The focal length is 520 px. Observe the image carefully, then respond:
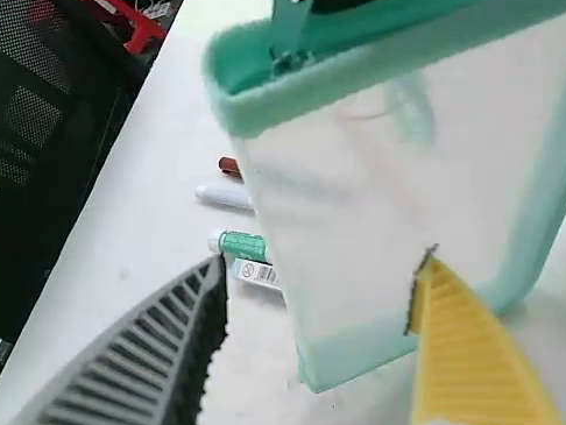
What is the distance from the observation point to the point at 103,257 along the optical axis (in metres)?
0.55

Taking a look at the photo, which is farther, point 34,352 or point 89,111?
point 89,111

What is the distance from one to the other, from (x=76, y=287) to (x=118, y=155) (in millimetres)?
155

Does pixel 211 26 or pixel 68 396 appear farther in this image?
pixel 211 26

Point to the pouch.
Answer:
(380, 176)

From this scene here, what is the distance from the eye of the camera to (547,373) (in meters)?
0.27

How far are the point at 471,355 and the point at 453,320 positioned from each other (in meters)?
0.01

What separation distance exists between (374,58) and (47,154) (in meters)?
0.67

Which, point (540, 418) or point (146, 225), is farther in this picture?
point (146, 225)

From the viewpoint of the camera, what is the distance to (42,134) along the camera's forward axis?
0.68 m

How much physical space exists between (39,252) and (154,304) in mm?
656

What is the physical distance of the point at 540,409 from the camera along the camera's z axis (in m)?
0.08

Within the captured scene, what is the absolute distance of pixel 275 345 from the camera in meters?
0.37

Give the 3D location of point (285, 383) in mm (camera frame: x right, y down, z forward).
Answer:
(2, 115, 360)

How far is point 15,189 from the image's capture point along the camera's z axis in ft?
2.15

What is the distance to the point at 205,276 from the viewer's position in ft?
0.41

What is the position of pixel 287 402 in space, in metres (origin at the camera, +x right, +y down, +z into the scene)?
(0.002, 0.125, 0.355)

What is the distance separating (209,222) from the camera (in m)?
0.47
